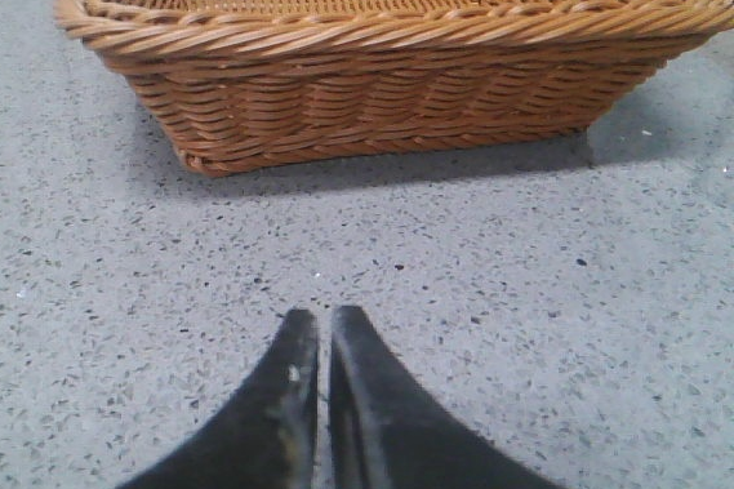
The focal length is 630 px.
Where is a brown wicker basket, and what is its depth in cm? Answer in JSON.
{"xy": [276, 40], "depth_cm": 18.2}
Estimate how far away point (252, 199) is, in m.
0.231
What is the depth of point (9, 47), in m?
0.341
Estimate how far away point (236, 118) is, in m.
0.217
